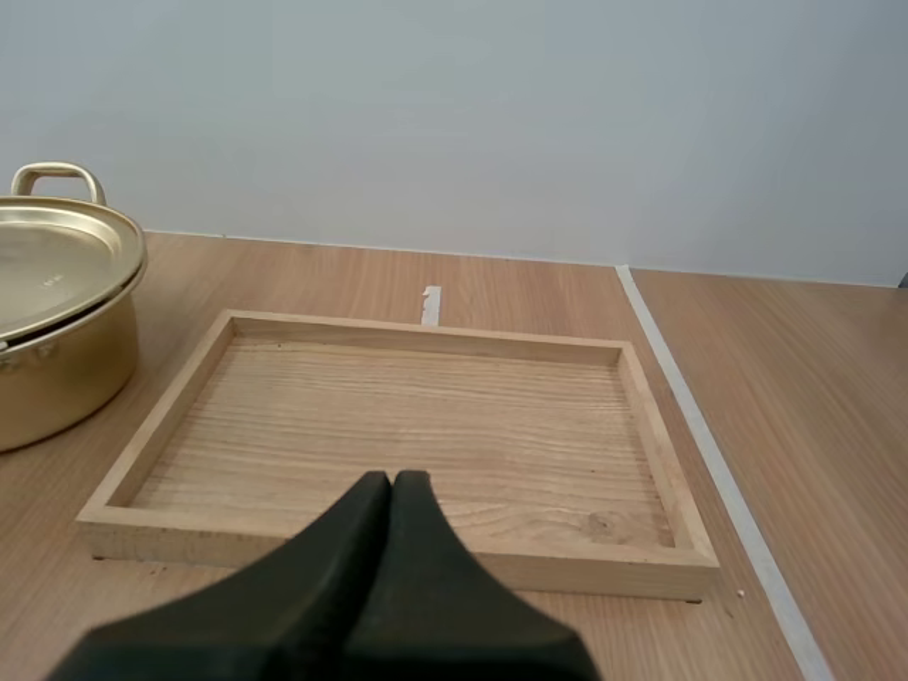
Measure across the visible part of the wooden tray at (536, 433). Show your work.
True span ≈ 26.0 cm
Edge pixels: (137, 431), (681, 473)
Apparent span = √((681 − 137)² + (473 − 431)²) = 546 px
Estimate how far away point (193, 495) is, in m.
0.250
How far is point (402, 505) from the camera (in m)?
0.099
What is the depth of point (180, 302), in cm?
39.2
